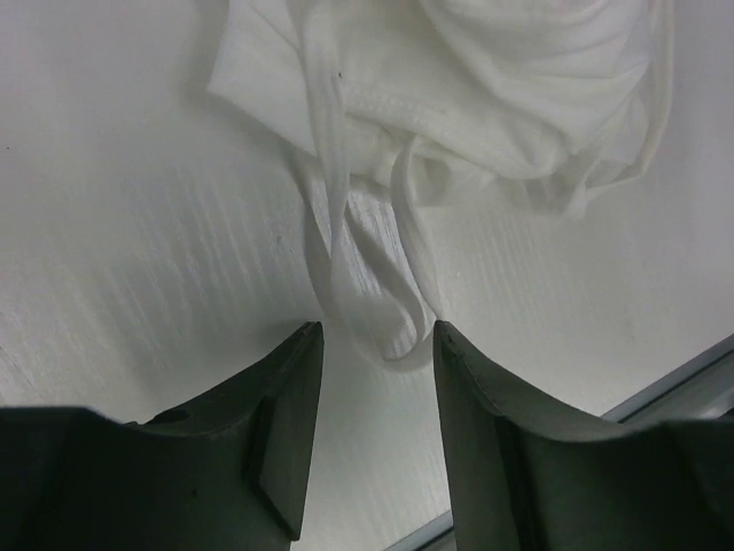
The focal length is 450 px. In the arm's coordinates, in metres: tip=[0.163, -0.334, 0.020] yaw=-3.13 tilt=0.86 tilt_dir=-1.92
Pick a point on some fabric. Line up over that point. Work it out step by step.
Fabric: at (529, 106)
Where the gripper would land: (365, 328)
Gap right in the picture ≈ 0.045 m
Gap up in the picture ≈ 0.072 m
Picture right, in the arm's axes = (cos(yaw), sin(yaw)) = (cos(-3.13), sin(-3.13)) = (-1.000, -0.012)
Picture up, in the arm's axes = (-sin(yaw), cos(yaw)) = (0.012, -1.000)
Move = gap right × picture right + gap up × picture up = 0.045 × (-1.000, -0.012) + 0.072 × (0.012, -1.000) = (-0.044, -0.073) m
Target = tip + move = (0.163, -0.334) + (-0.044, -0.073) = (0.119, -0.407) m
Length of the move = √((-0.044)² + (-0.073)²) = 0.085 m
Already lined up (within 0.02 m)? 0.085 ≥ 0.02, so no
